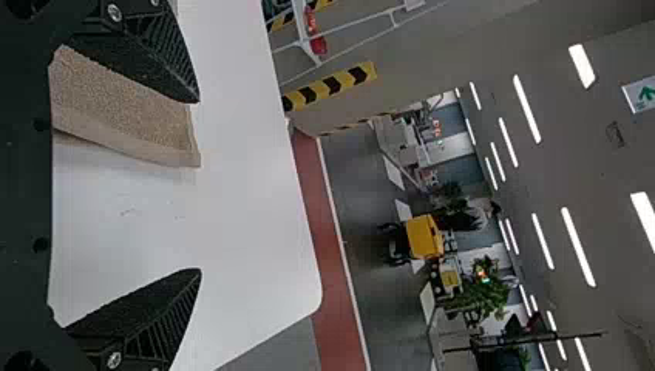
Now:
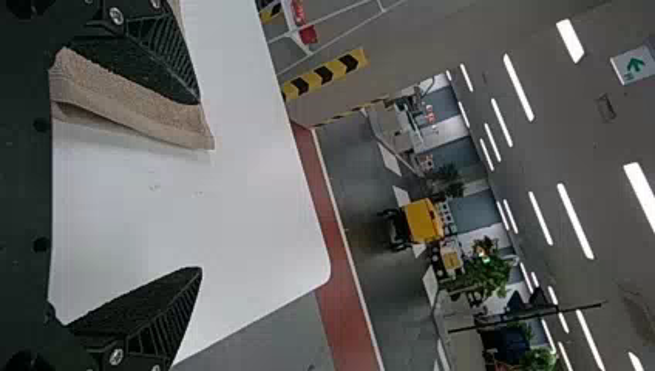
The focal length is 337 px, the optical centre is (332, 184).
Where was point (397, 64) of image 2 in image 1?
[406, 79]
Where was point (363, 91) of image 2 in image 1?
[370, 104]
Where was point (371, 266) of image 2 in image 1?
[368, 279]
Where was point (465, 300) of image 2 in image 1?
[462, 319]
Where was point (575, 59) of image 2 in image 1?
[586, 85]
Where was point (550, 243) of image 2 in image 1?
[551, 267]
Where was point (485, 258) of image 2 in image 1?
[485, 278]
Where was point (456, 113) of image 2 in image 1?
[463, 130]
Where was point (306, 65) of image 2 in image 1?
[315, 75]
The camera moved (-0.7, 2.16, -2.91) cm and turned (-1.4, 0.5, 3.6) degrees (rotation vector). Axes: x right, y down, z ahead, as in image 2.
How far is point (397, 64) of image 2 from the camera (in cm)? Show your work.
Same point in image 1: (406, 79)
Lens distortion: small
Corrected for the turn = (406, 79) rotated by (1.4, -0.5, -3.6) degrees = (396, 66)
Disparity in y = 66 - 64 = 2 px, too small to triangulate
Depth: about 244.1 cm
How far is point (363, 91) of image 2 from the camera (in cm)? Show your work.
Same point in image 1: (370, 104)
Lens distortion: small
Corrected for the turn = (370, 104) rotated by (1.4, -0.5, -3.6) degrees = (362, 93)
Disparity in y = 93 - 91 = 2 px, too small to triangulate
Depth: about 272.0 cm
